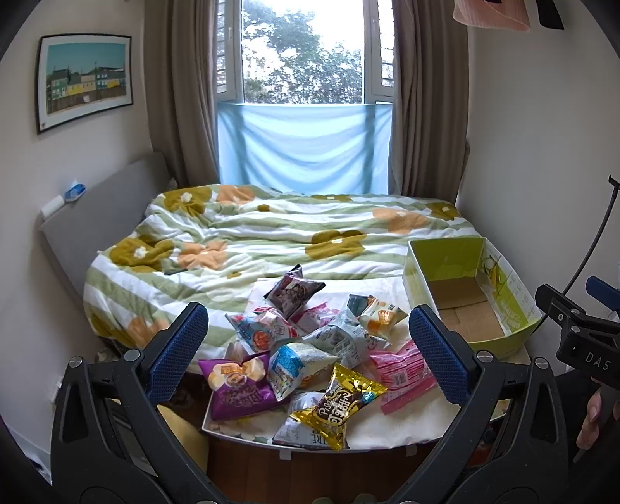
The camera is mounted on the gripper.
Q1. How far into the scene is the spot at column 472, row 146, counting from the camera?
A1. about 3.9 ft

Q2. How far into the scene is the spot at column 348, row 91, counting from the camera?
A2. about 4.7 ft

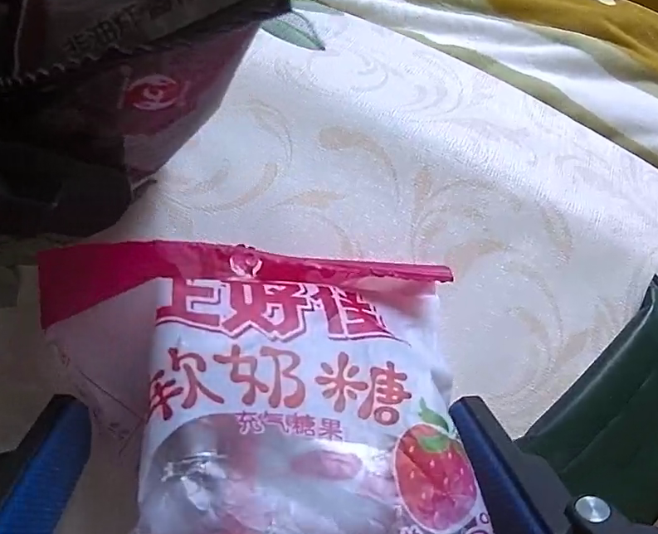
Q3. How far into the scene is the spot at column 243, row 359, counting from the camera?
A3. about 0.3 ft

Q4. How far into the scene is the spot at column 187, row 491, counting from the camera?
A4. about 0.2 ft

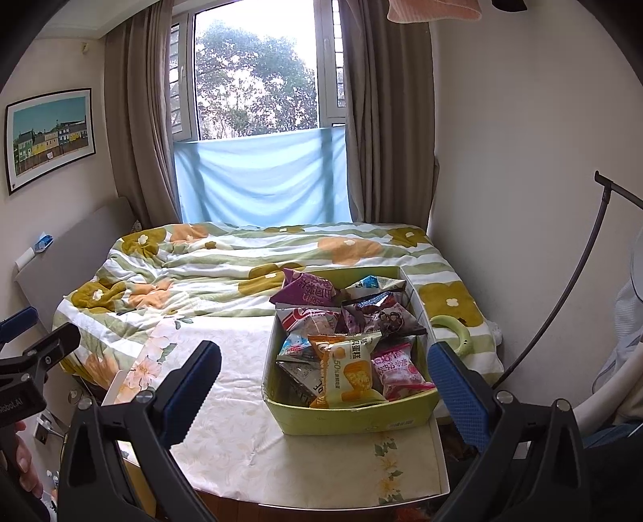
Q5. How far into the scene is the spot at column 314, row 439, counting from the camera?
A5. about 1.1 ft

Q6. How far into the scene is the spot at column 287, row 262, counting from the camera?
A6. about 3.5 ft

